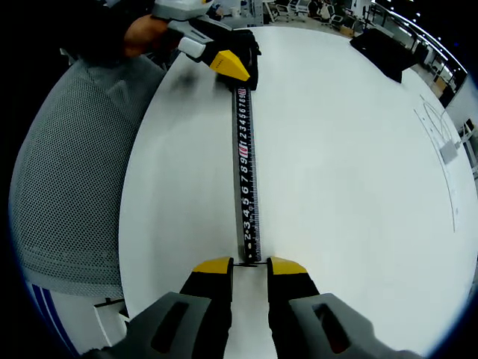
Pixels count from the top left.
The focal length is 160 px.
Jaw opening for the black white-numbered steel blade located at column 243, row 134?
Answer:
Approx. 0.8 in
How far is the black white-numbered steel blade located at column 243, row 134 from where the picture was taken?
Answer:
Approx. 6.5 in
